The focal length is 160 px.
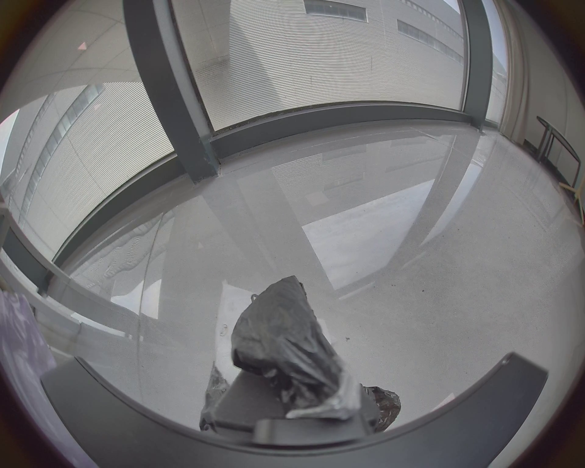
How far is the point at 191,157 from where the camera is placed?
11.07 inches

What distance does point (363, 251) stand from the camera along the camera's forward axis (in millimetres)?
156

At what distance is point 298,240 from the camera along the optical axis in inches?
6.94

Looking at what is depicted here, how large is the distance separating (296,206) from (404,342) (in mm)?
190

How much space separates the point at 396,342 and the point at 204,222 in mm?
270

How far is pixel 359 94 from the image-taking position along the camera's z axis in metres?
0.41

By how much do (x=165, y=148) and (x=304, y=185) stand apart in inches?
17.64

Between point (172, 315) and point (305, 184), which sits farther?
point (305, 184)

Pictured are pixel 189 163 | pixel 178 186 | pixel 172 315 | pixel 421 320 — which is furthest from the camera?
pixel 178 186

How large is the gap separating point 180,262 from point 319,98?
0.55m

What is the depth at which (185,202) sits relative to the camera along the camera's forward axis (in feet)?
0.89

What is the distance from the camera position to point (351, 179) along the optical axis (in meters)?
0.24

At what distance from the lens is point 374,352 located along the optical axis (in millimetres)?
99

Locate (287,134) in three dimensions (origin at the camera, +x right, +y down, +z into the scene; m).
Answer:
(-0.012, -0.266, 0.380)

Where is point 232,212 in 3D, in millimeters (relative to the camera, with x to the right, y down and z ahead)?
(-86, -32, 220)

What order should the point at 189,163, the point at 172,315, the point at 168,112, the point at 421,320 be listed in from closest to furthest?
1. the point at 421,320
2. the point at 172,315
3. the point at 168,112
4. the point at 189,163

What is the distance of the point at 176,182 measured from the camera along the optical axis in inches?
13.68

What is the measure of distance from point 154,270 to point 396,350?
298mm

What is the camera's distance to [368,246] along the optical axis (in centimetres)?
15.8

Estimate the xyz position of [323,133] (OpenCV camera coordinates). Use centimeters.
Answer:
(8.6, -27.5, 38.4)

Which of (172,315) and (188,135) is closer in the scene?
(172,315)

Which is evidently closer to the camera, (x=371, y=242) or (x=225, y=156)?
(x=371, y=242)

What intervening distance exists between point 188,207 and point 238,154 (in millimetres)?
190
